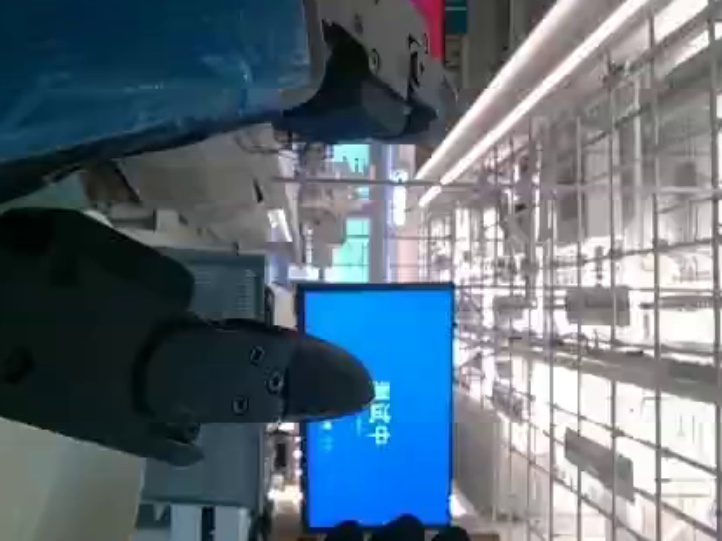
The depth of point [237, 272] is 1.16 metres.
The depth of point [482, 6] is 5.13 metres.
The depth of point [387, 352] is 1.57 metres.
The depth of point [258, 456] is 1.21 metres.
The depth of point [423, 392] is 1.60 metres.
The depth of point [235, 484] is 1.21 metres.
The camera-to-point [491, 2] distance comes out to 5.15 metres.
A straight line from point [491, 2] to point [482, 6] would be 0.08 metres long.
